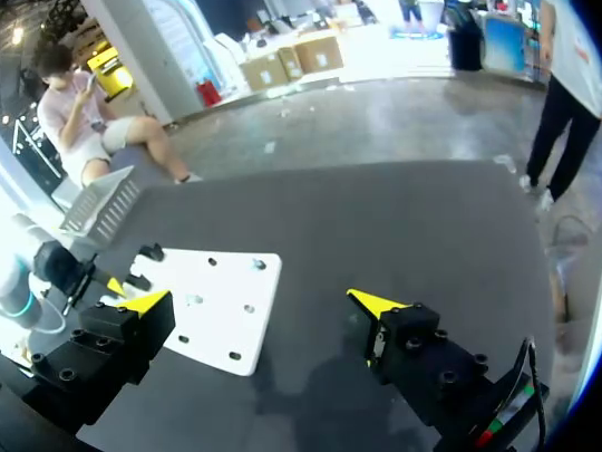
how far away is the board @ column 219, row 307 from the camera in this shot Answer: 279 mm
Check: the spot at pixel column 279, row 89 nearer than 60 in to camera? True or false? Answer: False
